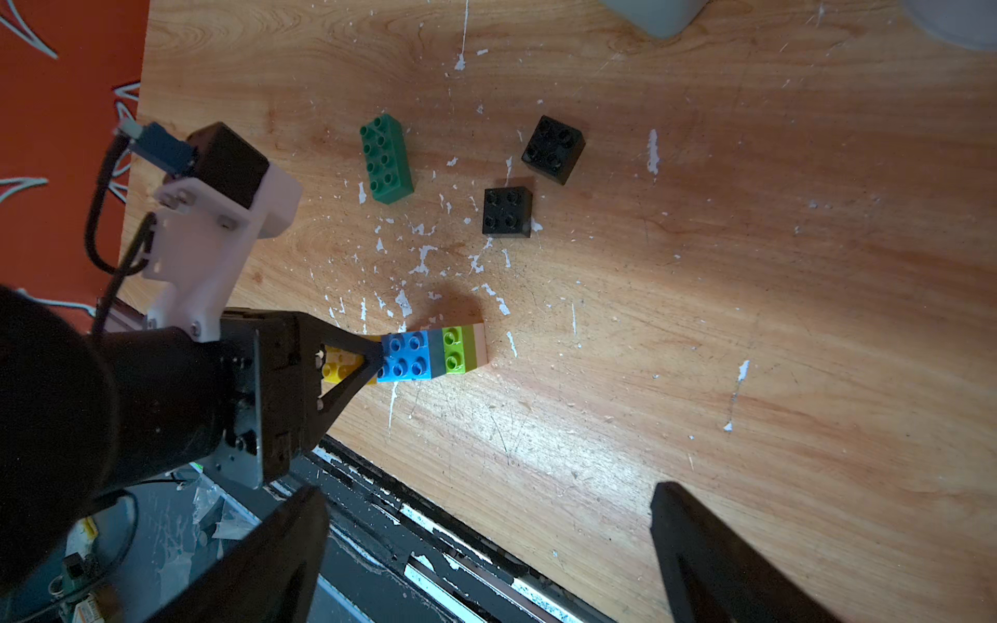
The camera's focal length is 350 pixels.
Input: To get the tool pointing straight at the square black brick near [555, 146], which way do I go and by how much?
a: right by 45 millimeters / up by 71 millimeters b: left by 45 millimeters / up by 71 millimeters c: left by 45 millimeters / down by 71 millimeters d: right by 45 millimeters / down by 71 millimeters
Output: a: right by 45 millimeters / up by 71 millimeters
Input: How far from the camera would you say the square black brick near [555, 146] is?
a: 130 millimeters b: 451 millimeters c: 242 millimeters d: 840 millimeters
Output: c: 242 millimeters
